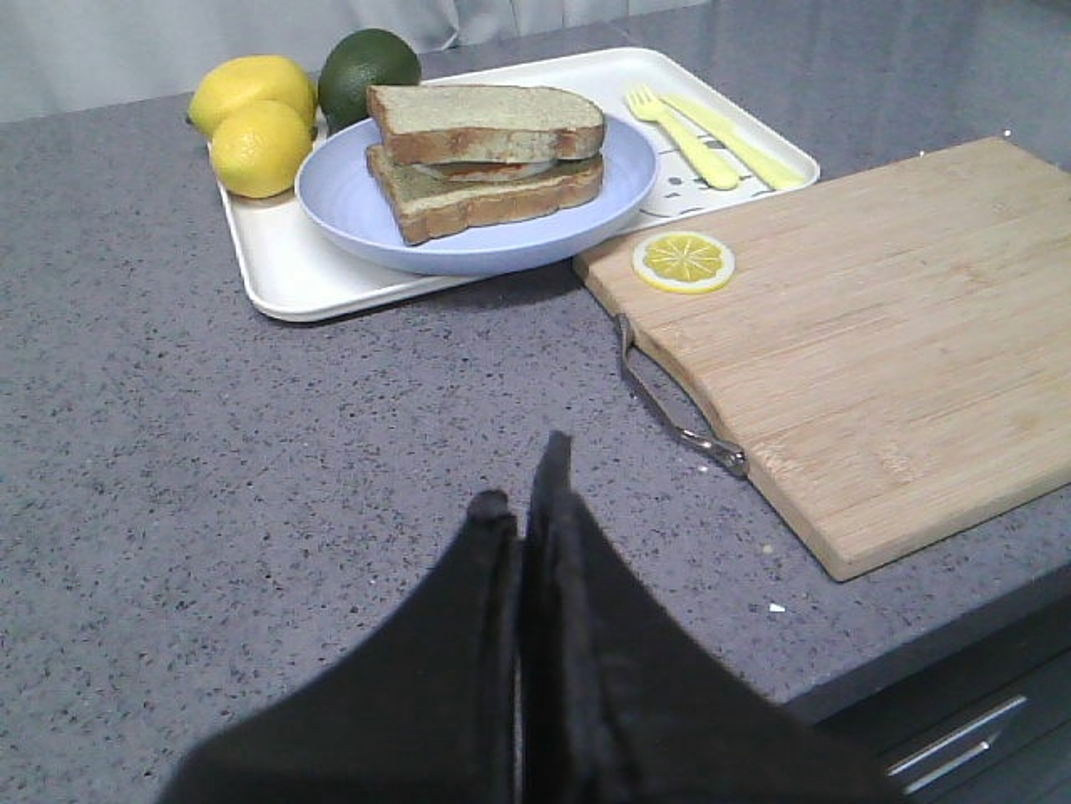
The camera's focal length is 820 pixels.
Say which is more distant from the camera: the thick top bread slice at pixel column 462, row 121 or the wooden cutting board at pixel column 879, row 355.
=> The thick top bread slice
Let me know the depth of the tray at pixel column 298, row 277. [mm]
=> Around 483 millimeters
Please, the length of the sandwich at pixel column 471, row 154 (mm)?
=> Around 151 millimeters
